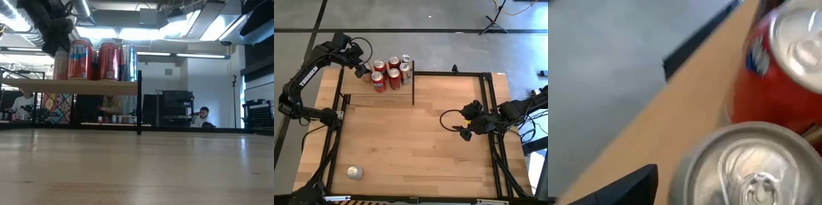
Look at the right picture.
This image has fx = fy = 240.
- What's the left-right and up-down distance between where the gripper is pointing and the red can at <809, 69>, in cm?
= right 3.0; up 4.7
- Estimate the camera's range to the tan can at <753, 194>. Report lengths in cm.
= 8.0
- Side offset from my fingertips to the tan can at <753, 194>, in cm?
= right 0.4
